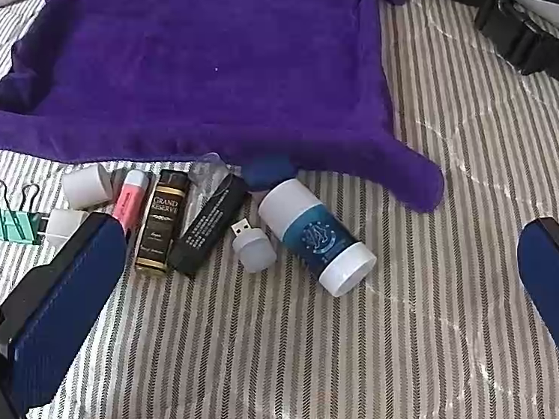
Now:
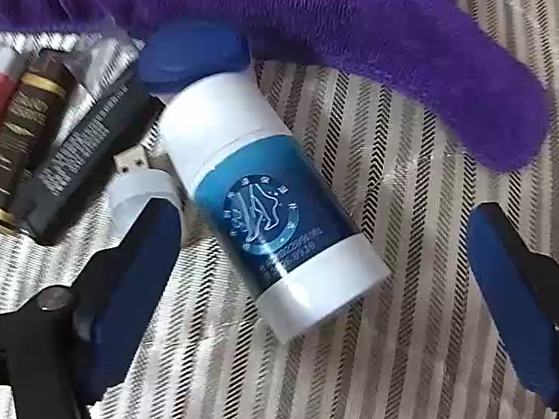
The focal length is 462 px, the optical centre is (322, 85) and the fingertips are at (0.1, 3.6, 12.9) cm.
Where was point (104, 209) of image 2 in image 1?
[225, 255]
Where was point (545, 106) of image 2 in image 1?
[443, 180]
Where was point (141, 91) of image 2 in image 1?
[240, 190]
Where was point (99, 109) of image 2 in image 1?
[214, 201]
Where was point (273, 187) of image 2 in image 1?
[323, 225]
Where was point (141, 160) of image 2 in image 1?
[246, 225]
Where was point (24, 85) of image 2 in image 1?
[159, 193]
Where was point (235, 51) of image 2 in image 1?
[292, 169]
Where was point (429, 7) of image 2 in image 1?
[380, 141]
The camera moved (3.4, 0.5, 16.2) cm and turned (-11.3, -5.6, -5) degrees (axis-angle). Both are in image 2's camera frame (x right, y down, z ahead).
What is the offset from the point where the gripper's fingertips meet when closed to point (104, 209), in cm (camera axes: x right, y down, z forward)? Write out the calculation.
Same point in image 1: (225, 255)
Lens distortion: too large to triangulate
Depth ≈ 14.7 cm
Right of the camera ≈ -7.8 cm
Down from the camera ≈ 4.4 cm
Offset = (right, down, depth) - fingertips = (-7.8, 4.4, 14.7) - (0.1, 3.6, 12.9) = (-7.9, 0.8, 1.8) cm
Would the fingertips close on that exact spot? no
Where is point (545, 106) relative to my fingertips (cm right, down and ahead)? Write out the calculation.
Same point in image 1: (443, 180)
Lens distortion: too large to triangulate
Depth ≈ 13.7 cm
Right of the camera ≈ 7.2 cm
Down from the camera ≈ 0.7 cm
Offset = (right, down, depth) - fingertips = (7.2, 0.7, 13.7) - (0.1, 3.6, 12.9) = (7.1, -2.9, 0.8) cm
Would the fingertips close on that exact spot? no
